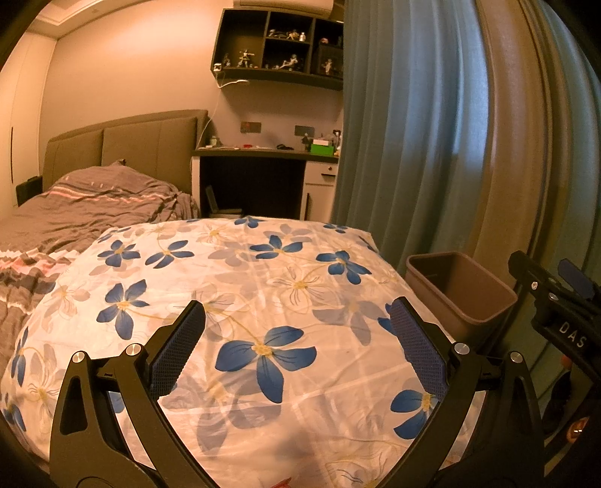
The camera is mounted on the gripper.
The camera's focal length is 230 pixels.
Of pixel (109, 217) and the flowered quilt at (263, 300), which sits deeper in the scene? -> Pixel (109, 217).
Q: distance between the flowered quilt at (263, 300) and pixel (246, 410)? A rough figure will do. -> 0.15 metres.
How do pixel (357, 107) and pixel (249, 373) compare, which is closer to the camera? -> Pixel (249, 373).
